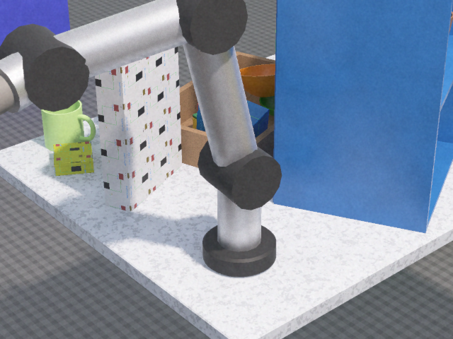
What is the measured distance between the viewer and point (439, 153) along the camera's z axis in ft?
6.17

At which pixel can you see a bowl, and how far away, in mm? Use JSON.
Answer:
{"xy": [259, 82], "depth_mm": 1989}

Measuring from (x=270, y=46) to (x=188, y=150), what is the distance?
268.3 centimetres

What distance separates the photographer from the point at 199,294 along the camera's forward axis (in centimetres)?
150.8

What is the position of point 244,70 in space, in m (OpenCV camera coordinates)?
(0.039, -0.213, 2.078)

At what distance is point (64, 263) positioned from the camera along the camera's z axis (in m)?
2.97

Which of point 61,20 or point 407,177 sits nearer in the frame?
point 407,177

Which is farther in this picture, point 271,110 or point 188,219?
point 271,110

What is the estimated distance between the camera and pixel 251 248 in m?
1.55

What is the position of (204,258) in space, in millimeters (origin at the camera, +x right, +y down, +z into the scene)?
(-36, 146, 1575)

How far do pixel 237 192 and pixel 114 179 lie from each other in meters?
0.32

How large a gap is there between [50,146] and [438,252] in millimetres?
1514

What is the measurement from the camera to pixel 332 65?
5.143 ft

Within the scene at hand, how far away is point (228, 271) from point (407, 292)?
1.40 m

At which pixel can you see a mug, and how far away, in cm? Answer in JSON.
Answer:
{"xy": [66, 126], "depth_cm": 188.8}

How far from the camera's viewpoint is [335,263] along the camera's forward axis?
1.58m

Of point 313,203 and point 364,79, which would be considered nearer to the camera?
point 364,79

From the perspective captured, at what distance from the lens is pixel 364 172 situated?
1639 mm

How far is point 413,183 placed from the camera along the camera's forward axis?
161.5 cm
